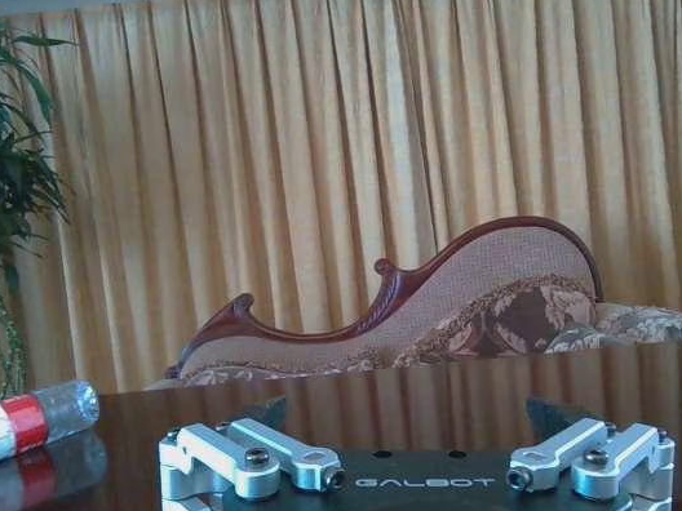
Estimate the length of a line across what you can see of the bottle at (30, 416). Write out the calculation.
True size ~ 5.6 cm
Edge pixels: (23, 396), (41, 444)
Size in the image = sqrt((41 - 23)**2 + (444 - 396)**2) = 51 px
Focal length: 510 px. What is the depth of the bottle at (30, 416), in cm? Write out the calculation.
Distance = focal length * true size / size in the image = 510 * 5.6 / 51 = 56.0 cm
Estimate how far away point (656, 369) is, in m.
0.634
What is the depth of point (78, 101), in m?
2.468
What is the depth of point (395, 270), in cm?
195.1
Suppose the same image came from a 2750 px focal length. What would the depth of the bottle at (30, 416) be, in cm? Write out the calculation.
Distance = focal length * true size / size in the image = 2750 * 5.6 / 51 = 302.0 cm
